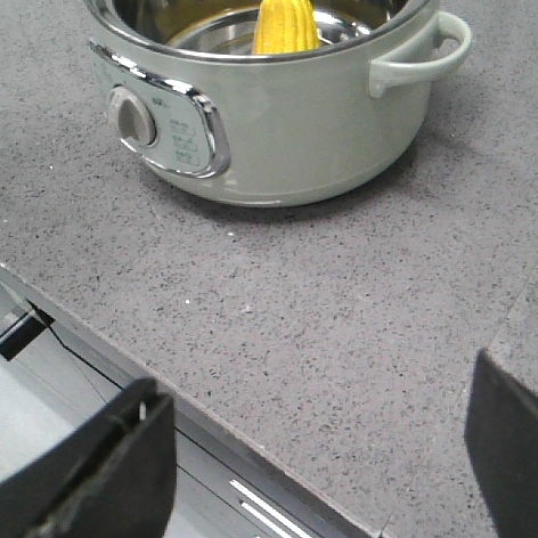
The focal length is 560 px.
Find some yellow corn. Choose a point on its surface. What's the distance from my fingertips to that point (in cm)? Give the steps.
Where the fingertips would meet: pixel (320, 414), depth ≈ 11.7 cm
Yellow corn: pixel (285, 29), depth ≈ 40.4 cm
Forward = object depth − fingertip depth = 40.4 − 11.7 = 28.7 cm
Right of the fingertips ≈ -1.8 cm
Down from the fingertips ≈ -19.8 cm
Straight-line distance = √(forward² + right² + down²) = √(28.7² + (-1.8)² + (-19.8)²) = 34.9 cm
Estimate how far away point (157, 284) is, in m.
0.383
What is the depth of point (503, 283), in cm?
37.5
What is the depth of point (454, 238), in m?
0.400
